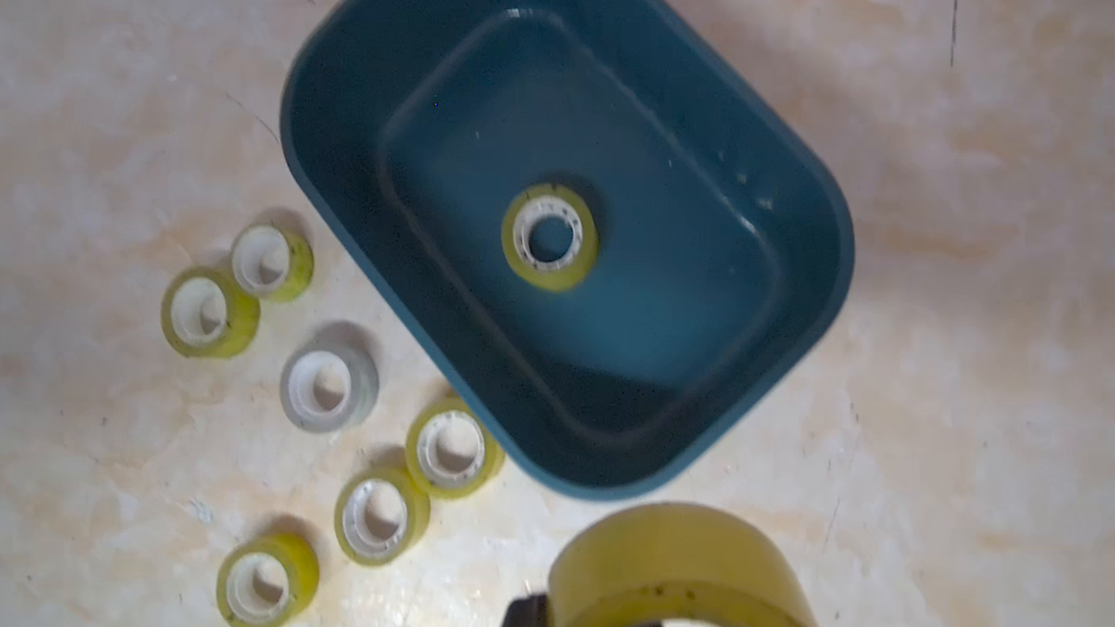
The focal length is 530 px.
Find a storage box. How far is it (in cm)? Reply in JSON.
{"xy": [303, 142], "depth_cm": 25.3}
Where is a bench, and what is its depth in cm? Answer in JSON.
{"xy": [1044, 283], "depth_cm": 25.9}
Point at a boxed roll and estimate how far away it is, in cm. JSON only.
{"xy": [551, 237], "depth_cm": 29.1}
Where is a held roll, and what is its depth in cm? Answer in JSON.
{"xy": [699, 569], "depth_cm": 7.9}
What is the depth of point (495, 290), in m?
0.293
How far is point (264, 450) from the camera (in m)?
0.305
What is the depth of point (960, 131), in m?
0.271
